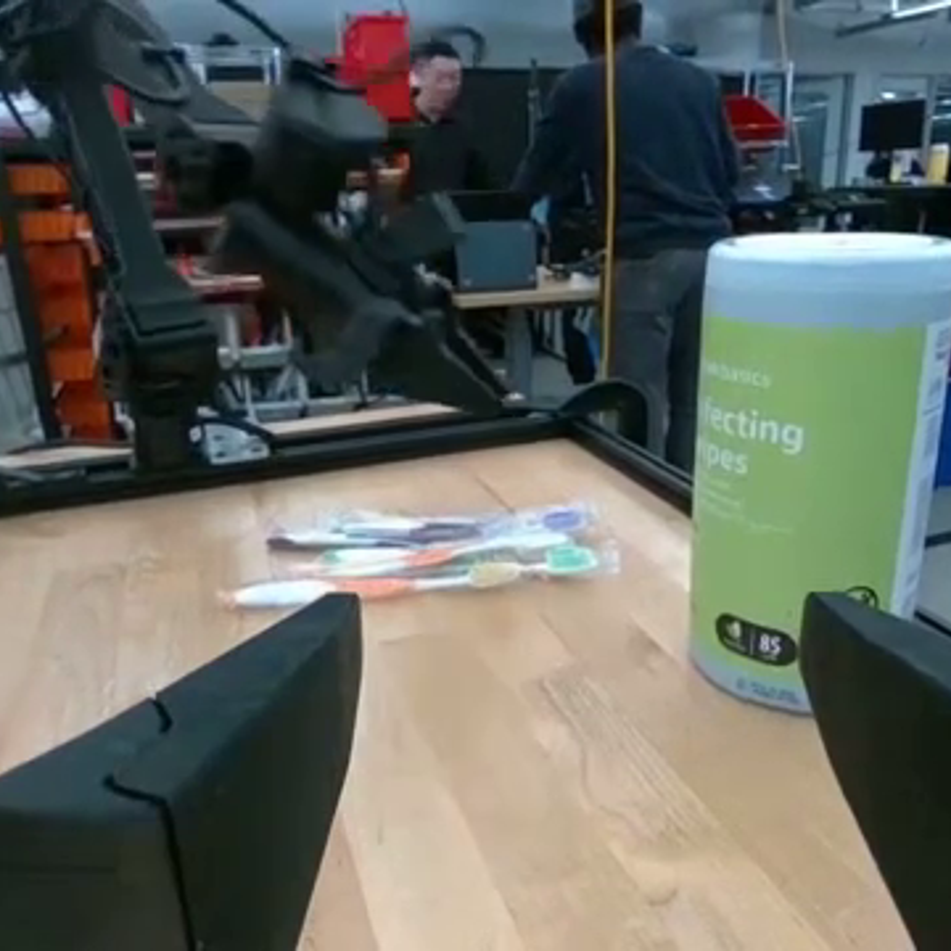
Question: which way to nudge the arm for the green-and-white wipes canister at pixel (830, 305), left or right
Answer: right

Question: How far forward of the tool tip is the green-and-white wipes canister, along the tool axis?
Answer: 244 mm

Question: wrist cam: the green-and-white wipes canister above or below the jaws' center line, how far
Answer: up: 3 mm

